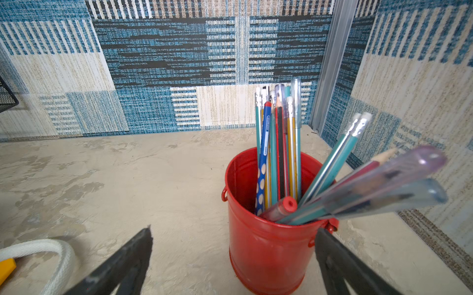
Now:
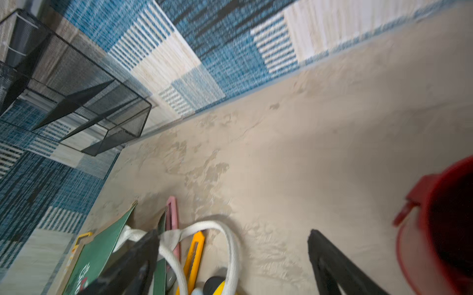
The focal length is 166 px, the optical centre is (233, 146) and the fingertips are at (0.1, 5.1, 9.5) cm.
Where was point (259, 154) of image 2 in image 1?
[144, 178]
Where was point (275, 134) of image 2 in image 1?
[166, 164]
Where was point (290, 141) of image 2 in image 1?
[176, 171]
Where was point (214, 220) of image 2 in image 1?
[53, 239]
